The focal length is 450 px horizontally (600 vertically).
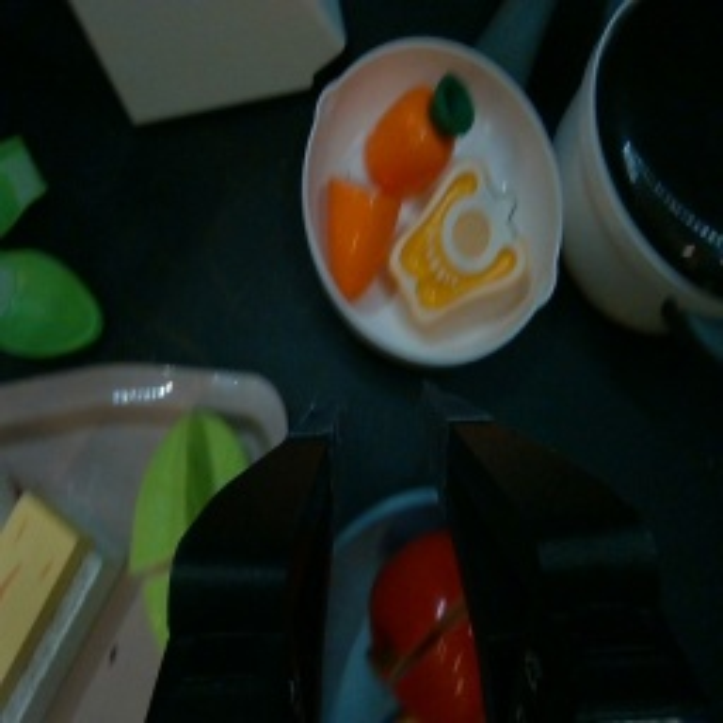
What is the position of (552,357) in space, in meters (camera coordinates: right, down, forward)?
(0.098, -0.006, 0.227)

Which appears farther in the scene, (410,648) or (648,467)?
(648,467)

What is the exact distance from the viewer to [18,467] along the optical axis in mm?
208

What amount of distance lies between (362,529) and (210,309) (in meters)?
0.111

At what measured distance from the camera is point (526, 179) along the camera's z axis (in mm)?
216

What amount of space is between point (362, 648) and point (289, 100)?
8.35 inches

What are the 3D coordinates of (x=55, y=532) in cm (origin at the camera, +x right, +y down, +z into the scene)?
(-12.3, 4.8, 17.7)

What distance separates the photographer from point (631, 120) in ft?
0.581

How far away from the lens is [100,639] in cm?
19.8

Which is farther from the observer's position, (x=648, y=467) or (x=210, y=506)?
(x=648, y=467)

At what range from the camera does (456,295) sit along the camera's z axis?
0.207 m

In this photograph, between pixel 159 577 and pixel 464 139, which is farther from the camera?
pixel 464 139

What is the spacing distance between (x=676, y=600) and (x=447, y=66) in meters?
0.225

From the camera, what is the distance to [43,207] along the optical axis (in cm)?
22.6

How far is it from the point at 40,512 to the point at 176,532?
0.056 m

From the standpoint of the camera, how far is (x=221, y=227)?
9.03 inches

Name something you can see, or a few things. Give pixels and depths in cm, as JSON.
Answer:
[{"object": "tomato", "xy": [425, 628], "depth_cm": 16.3}]

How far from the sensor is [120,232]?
22.6 centimetres
